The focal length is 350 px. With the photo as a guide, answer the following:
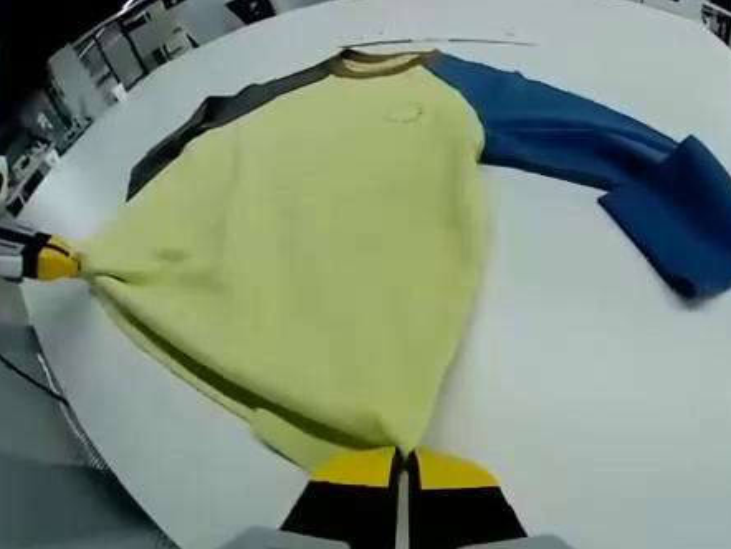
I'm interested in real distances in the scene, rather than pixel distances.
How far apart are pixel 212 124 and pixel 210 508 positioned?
1.367 feet

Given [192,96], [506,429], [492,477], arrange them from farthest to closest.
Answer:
[192,96] > [506,429] > [492,477]

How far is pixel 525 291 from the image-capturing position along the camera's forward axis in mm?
157

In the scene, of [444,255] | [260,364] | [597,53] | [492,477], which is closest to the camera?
[492,477]

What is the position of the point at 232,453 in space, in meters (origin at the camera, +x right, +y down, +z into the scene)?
(-0.068, 0.088, 0.148)

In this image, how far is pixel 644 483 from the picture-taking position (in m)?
0.088

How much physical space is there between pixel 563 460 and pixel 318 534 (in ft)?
0.336

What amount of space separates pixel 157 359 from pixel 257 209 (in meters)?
0.129

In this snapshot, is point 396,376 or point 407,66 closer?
point 396,376

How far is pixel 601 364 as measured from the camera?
0.124m

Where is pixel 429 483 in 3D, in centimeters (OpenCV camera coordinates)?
(1.6, 5.7, 8.1)

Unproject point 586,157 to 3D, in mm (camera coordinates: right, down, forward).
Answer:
(148, -82, 194)

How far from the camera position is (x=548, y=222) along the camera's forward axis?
0.579 feet

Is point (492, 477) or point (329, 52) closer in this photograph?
point (492, 477)

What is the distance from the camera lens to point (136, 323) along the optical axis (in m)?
0.219

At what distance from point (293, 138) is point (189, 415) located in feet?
0.807

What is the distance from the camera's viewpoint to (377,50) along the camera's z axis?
418mm

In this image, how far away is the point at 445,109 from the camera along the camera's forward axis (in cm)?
26.3

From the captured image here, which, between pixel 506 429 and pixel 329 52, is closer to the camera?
pixel 506 429

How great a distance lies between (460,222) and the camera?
18.7 centimetres

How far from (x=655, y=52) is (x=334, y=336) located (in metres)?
0.573

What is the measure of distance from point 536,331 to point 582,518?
8.7 centimetres

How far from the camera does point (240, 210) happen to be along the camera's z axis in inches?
9.97
